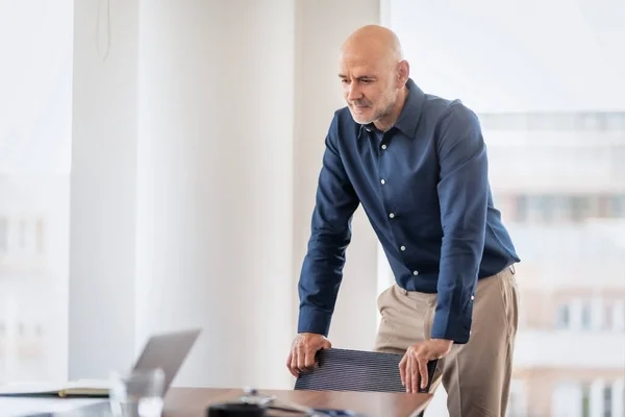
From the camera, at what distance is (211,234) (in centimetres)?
371

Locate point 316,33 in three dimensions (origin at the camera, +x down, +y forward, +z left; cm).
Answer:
(-68, 390, -1)

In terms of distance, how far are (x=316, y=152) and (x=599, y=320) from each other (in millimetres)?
1259

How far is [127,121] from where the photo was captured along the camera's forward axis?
379 cm

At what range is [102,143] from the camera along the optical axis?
365cm

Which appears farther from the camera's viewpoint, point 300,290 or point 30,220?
point 30,220

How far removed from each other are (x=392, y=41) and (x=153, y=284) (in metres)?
1.47

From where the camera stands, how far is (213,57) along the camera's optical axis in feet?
12.1

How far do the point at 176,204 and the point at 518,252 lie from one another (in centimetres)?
131

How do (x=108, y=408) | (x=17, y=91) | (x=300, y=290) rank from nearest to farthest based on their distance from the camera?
(x=108, y=408)
(x=300, y=290)
(x=17, y=91)

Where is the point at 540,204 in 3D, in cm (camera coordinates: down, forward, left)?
(-1, 380, -87)

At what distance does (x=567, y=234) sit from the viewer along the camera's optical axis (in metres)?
3.78

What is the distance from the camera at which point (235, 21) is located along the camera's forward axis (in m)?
3.69

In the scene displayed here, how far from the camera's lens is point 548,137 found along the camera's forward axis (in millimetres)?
3771

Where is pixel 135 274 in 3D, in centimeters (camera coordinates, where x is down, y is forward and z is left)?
(25, 384, 68)

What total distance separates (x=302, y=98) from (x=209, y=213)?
599mm

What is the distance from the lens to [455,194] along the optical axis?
2.66m

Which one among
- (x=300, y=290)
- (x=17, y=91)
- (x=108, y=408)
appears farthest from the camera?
(x=17, y=91)

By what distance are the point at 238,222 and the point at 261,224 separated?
0.09 meters

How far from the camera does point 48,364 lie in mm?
3596

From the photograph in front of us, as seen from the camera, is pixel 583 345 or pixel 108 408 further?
pixel 583 345

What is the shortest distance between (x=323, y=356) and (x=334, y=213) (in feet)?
1.74

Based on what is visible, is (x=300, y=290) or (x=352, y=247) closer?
(x=300, y=290)
